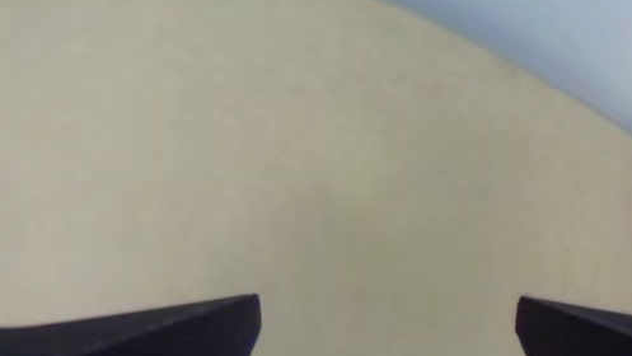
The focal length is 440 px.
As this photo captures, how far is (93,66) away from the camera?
0.321 metres

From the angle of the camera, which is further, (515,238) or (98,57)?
(515,238)

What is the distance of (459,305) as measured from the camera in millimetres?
354

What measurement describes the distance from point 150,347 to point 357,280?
28.0cm

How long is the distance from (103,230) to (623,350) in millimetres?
304

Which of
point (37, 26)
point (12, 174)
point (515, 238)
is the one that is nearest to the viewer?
point (12, 174)

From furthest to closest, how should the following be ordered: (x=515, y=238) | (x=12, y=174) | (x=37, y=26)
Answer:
1. (x=515, y=238)
2. (x=37, y=26)
3. (x=12, y=174)

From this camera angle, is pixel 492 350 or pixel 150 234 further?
pixel 492 350

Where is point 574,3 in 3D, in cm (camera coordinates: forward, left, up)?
(43.3, -30.2, 21.8)

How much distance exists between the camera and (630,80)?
52.8 centimetres

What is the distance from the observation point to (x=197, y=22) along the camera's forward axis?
0.368m

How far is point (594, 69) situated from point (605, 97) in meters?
0.080

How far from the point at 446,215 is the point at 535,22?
293mm

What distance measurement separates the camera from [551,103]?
0.507m

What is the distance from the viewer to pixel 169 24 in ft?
1.174

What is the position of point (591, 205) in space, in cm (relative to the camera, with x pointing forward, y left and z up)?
(46.9, -34.1, -3.2)

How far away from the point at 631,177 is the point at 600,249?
0.559 ft

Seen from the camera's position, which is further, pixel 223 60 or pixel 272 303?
pixel 223 60

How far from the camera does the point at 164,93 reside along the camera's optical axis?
33.5cm

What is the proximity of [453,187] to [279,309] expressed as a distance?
20.1 centimetres

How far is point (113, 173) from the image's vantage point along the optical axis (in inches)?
11.79

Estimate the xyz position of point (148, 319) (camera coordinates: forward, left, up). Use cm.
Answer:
(7.2, 3.1, -2.4)

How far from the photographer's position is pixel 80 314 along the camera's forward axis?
0.845 feet
